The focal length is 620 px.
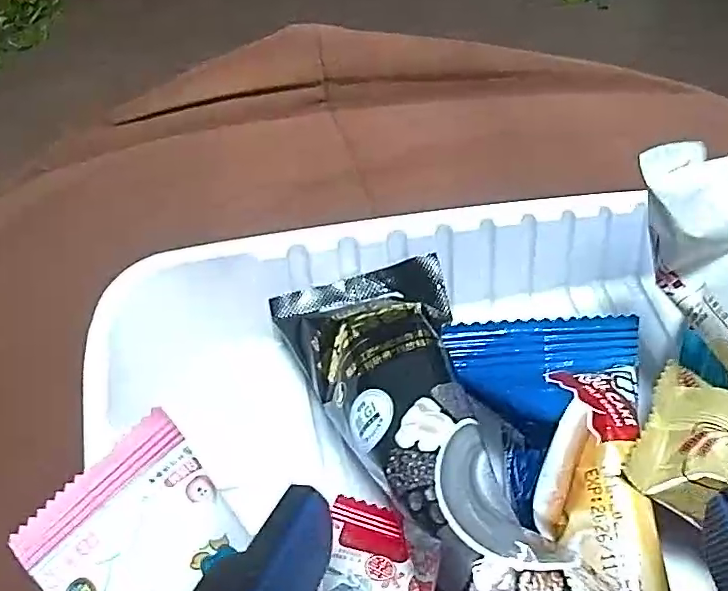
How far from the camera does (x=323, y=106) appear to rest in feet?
0.885

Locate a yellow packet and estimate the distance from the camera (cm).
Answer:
[716,446], 12.4 cm

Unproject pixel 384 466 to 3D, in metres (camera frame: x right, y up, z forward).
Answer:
(0.004, -0.041, 0.145)

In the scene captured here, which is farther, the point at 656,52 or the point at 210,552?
the point at 656,52

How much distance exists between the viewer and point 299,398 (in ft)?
0.591

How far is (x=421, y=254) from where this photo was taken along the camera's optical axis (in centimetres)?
18.4

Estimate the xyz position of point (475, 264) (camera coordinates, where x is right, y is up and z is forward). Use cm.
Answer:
(3.4, 1.0, 18.8)

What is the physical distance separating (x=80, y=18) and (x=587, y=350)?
1.686 m

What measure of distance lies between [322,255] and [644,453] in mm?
104

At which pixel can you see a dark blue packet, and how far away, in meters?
(526, 366), 0.151 meters

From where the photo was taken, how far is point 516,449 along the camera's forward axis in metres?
0.145

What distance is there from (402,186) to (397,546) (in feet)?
0.497

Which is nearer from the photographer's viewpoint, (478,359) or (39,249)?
(478,359)

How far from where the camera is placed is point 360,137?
0.266 m

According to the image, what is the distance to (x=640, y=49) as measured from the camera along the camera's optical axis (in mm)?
1345

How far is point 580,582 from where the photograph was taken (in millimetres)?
109

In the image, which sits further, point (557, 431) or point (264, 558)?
point (557, 431)

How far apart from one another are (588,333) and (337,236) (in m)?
0.075

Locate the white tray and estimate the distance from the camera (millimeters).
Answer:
(156, 336), 178 millimeters

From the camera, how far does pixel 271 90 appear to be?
270mm
